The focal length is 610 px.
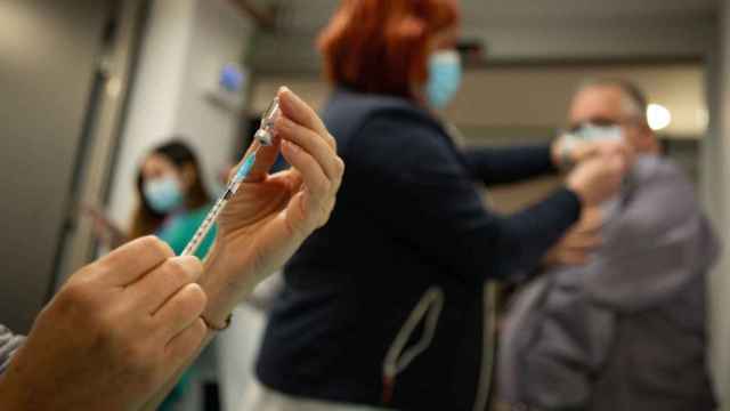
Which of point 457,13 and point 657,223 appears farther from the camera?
point 657,223

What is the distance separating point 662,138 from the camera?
77.0 inches

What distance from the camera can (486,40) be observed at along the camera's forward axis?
2270 mm

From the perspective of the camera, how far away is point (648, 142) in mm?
1458

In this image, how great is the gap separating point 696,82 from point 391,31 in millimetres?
1947

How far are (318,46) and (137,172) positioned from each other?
0.83ft

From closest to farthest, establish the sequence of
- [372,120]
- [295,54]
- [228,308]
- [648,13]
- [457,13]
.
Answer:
1. [228,308]
2. [372,120]
3. [457,13]
4. [295,54]
5. [648,13]

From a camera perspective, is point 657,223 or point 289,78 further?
point 657,223

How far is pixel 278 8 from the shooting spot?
2.54 ft

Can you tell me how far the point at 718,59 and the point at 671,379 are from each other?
136 centimetres

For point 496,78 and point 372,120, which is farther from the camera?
point 496,78

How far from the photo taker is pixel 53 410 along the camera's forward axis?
22 centimetres

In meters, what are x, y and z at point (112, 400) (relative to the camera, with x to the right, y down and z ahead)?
(-0.09, 0.07, 0.23)

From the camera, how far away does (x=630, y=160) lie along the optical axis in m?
1.23

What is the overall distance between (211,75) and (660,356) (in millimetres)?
1039

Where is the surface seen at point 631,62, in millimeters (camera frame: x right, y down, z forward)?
(954, -513, 2201)

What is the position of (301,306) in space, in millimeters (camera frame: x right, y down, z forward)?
(-64, 103, 625)

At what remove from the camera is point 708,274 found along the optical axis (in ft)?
6.11

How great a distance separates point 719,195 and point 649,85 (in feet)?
1.56

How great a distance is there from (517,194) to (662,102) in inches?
31.7

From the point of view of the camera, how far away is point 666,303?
1206 mm

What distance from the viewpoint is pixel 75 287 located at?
0.73 ft

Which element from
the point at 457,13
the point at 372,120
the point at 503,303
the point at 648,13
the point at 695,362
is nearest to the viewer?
the point at 372,120
